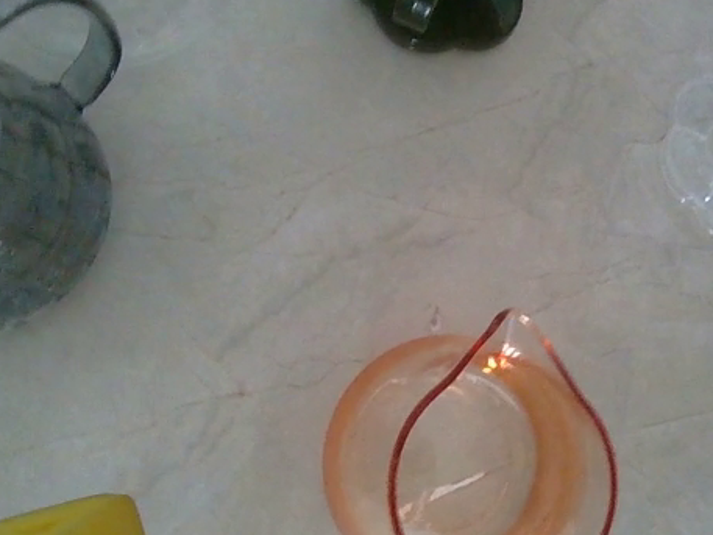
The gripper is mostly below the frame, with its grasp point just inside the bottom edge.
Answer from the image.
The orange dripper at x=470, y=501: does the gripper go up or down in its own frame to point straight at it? down
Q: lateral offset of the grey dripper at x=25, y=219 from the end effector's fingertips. 13.8 cm to the left
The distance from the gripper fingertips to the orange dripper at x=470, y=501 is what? 18.5 cm
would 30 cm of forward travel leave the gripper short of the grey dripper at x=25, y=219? no
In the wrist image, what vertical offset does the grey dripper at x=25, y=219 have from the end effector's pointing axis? 0.8 cm up
